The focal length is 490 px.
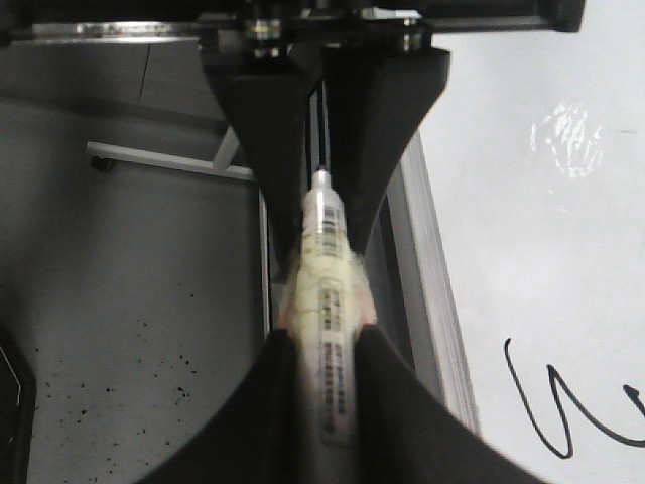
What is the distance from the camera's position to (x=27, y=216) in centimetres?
104.0

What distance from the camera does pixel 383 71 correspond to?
4.70 inches

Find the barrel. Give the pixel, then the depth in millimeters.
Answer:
[331,372], 100 millimeters

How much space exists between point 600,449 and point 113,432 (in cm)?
89.7

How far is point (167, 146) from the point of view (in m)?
1.205

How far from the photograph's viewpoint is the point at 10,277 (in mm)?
976

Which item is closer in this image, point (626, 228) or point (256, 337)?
point (626, 228)

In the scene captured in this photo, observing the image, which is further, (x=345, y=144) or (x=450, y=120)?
(x=450, y=120)

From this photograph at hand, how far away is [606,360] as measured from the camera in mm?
275

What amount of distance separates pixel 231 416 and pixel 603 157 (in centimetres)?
30.5

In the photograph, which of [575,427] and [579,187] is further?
[579,187]

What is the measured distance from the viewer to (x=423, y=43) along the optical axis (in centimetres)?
11.7

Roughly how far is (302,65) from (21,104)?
1242 mm

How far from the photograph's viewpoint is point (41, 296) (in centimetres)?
98.3

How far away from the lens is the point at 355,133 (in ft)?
0.451

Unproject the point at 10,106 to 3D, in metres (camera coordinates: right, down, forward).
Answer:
(-0.709, -0.281, 1.117)

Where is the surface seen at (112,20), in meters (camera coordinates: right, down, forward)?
(-0.048, -0.047, 0.112)

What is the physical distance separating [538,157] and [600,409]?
6.18 inches
